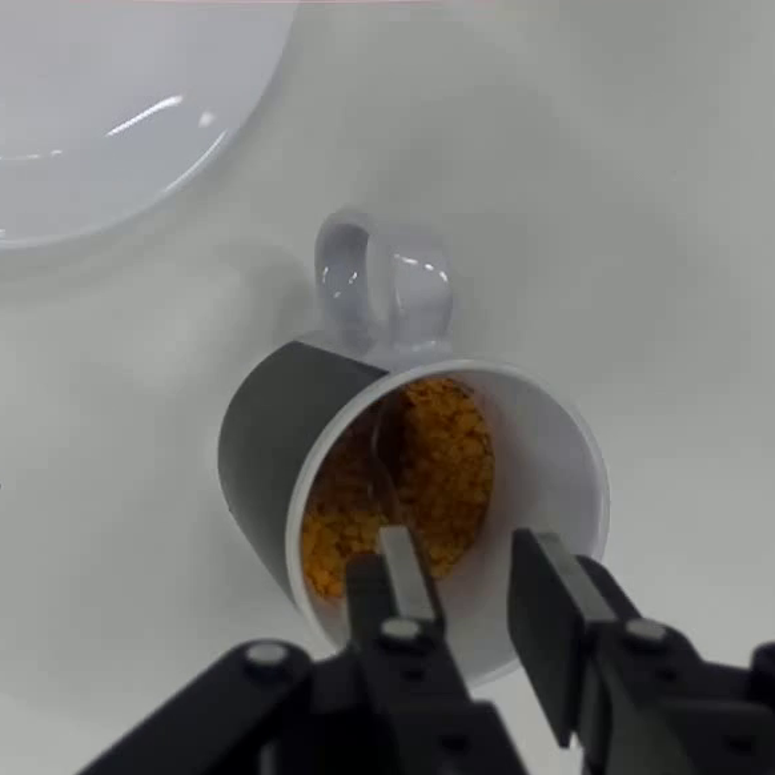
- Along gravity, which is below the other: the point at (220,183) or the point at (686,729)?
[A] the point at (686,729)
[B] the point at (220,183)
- B
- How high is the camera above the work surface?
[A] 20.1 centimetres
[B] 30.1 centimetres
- B
